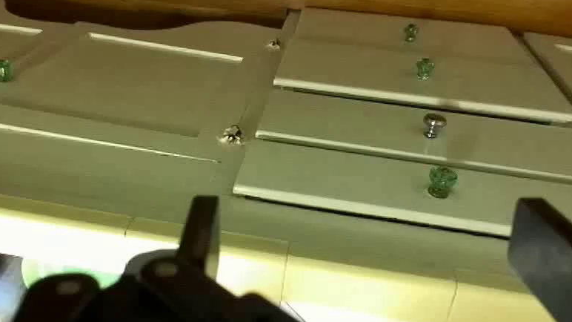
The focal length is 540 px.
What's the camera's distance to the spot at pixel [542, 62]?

~1.055 metres.

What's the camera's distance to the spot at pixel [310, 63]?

~0.875 metres.

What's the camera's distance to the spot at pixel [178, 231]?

~0.513 metres.

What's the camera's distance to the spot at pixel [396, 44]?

~1.001 metres.

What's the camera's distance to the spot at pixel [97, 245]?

~0.517 metres.

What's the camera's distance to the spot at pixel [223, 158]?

~0.652 metres.

